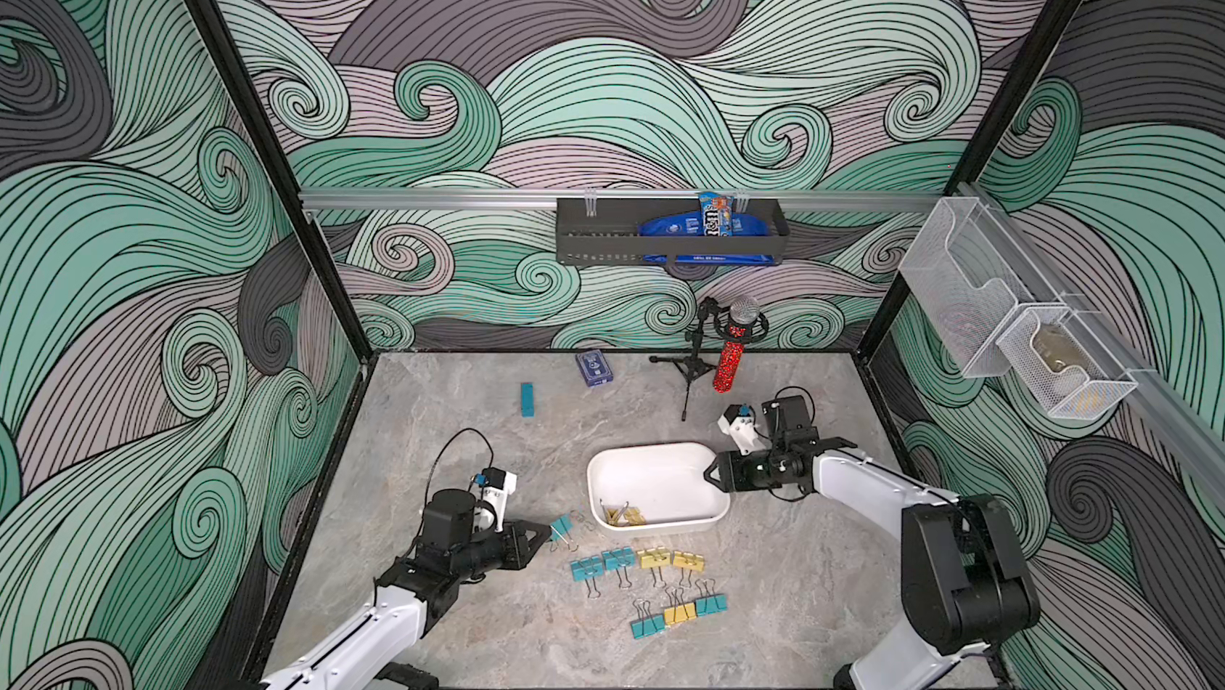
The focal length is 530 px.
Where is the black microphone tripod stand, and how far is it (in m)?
(703, 328), 1.047 m
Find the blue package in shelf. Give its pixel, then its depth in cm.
(690, 223), 93.8 cm
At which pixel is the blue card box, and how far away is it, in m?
(596, 370), 1.180 m
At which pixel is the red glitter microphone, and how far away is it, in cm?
(746, 309), 92.0 cm
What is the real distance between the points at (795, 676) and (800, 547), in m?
0.215
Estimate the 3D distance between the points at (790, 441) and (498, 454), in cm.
55.3
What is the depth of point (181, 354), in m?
0.725
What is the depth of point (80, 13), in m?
0.584
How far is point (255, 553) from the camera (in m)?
0.884
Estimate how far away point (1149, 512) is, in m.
0.642
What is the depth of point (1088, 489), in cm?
72.2
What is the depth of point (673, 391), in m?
1.160
